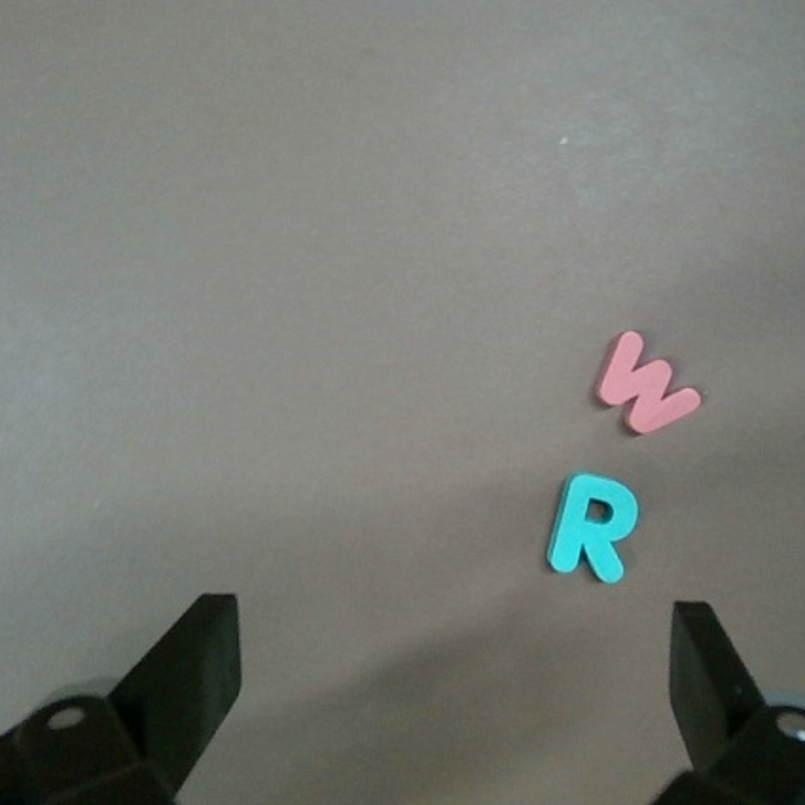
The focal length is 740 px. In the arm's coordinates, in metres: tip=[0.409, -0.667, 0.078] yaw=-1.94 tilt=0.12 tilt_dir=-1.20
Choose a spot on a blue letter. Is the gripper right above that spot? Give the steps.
Blue letter: at (578, 535)
Where the gripper would land: (450, 539)
Gap right in the image ≈ 0.043 m
Gap up in the image ≈ 0.002 m
Image right, in the arm's axes = (cos(yaw), sin(yaw)) = (cos(-1.94), sin(-1.94)) = (-0.361, -0.933)
Image up, in the arm's axes = (-sin(yaw), cos(yaw)) = (0.933, -0.361)
Move = gap right · image right + gap up · image up = 0.043 · (-0.361, -0.933) + 0.002 · (0.933, -0.361) = (-0.014, -0.041) m
New position = tip + move = (0.409, -0.667) + (-0.014, -0.041) = (0.395, -0.708) m
Length of the move = √((-0.014)² + (-0.041)²) = 0.043 m
Lined up (within 0.02 m)? 0.043 ≥ 0.02, so no
